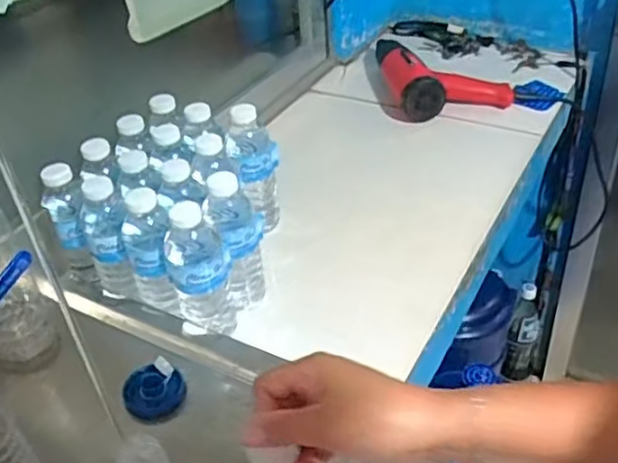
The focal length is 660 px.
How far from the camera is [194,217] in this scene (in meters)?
0.638

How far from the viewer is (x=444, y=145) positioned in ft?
3.323

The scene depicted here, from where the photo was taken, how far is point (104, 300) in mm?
746

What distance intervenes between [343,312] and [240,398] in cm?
19.4

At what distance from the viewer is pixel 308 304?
78.6cm

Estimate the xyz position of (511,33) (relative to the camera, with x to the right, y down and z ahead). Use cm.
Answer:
(37.8, -36.9, 123.6)

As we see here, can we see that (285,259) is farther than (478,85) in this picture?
No

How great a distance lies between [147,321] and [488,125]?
62.3 cm

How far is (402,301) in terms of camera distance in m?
0.783

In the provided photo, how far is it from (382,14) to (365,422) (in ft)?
3.653

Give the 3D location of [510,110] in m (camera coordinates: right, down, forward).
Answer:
(0.323, -0.194, 1.061)

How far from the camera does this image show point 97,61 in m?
1.072

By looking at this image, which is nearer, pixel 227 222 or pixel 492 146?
pixel 227 222

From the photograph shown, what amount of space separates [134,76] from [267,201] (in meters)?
0.424

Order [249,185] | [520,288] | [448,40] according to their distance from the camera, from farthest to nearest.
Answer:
[520,288] > [448,40] > [249,185]

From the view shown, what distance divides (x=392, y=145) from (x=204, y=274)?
469 mm

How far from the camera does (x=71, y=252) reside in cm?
74.4

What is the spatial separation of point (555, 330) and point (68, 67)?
1203 mm

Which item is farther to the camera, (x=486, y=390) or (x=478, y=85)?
(x=478, y=85)

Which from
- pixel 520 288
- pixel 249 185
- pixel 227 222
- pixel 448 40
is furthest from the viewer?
pixel 520 288

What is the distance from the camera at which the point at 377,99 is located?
44.26 inches

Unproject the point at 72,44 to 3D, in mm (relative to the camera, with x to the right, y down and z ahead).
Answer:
(-370, -292, 1035)

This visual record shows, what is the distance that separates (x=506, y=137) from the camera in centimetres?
101.8
